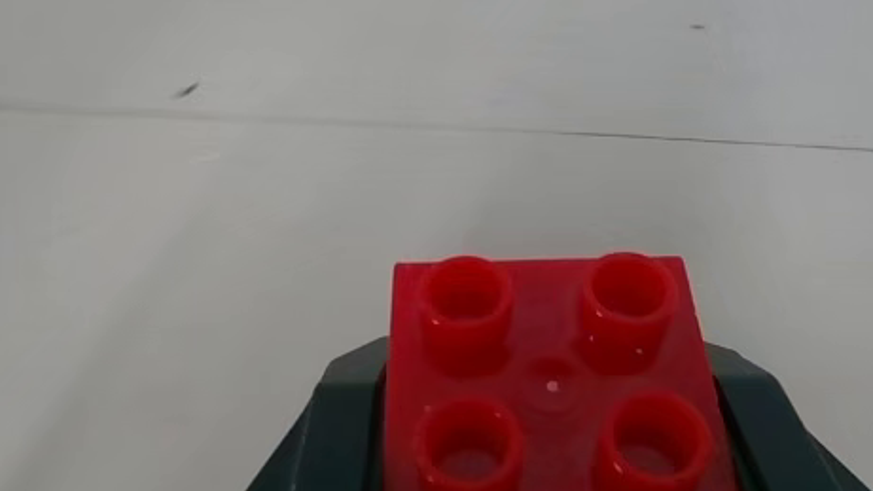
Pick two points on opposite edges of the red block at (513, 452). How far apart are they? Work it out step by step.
Real size ≈ 3.1 cm
Opposite edges: (386, 454), (728, 450)
Size in pixels = √((728 − 386)² + (454 − 450)²) = 342 px
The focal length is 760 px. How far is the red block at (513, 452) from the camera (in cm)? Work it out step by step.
Depth = focal length × real size / size in pixels = 760 × 3.1 / 342 = 6.9 cm
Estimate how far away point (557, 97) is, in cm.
17.4
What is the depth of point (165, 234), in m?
0.155
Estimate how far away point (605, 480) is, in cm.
6.3
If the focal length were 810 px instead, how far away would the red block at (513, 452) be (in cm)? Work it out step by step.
Depth = focal length × real size / size in pixels = 810 × 3.1 / 342 = 7.3 cm
